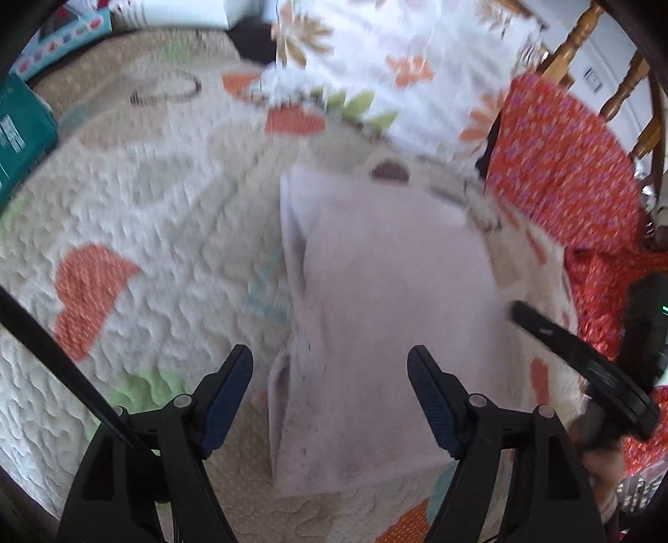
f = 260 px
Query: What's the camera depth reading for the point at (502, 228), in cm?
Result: Approximately 38.7 cm.
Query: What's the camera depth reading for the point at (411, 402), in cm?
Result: Approximately 14.2 cm.
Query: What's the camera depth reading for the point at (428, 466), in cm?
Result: Approximately 12.1 cm.
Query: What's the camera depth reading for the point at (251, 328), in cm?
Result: Approximately 17.1 cm.
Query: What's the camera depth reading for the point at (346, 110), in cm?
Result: Approximately 32.0 cm.
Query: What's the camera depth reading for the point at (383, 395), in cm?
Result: Approximately 13.8 cm.
